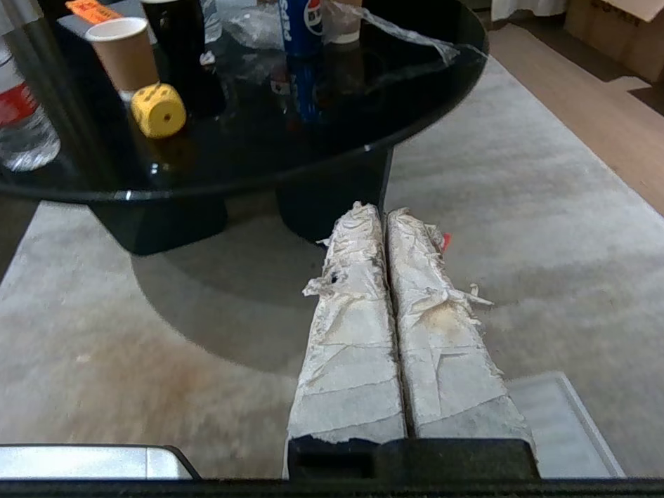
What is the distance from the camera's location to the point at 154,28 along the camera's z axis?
718 mm

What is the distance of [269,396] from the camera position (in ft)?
2.564

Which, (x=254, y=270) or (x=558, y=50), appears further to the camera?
(x=558, y=50)

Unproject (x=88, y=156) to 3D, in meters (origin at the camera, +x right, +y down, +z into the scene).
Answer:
(-0.302, -0.115, 0.569)

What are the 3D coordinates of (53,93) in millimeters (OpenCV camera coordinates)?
(-431, -241, 710)

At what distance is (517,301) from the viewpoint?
2.878ft

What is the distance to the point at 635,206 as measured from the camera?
3.447 feet

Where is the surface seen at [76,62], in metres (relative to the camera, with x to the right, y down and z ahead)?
(-0.447, -0.325, 0.799)

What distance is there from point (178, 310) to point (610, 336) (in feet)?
2.717

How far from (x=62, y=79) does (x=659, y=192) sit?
1.299m

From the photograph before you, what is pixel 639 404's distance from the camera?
2.336 feet

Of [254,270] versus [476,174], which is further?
[476,174]

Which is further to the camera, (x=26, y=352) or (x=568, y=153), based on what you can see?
(x=568, y=153)

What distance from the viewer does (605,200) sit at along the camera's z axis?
1.074m

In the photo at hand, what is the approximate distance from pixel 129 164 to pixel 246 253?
498 mm

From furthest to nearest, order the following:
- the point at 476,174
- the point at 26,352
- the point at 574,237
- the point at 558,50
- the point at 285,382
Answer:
1. the point at 558,50
2. the point at 476,174
3. the point at 574,237
4. the point at 26,352
5. the point at 285,382

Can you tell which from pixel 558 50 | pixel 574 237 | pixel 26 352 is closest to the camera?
pixel 26 352

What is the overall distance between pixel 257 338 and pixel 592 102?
50.44 inches

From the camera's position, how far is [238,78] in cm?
70.6

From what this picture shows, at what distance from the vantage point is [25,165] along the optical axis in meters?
0.550

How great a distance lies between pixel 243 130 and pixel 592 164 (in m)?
0.997

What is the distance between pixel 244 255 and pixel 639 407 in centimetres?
79.8

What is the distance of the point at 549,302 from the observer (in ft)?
2.850
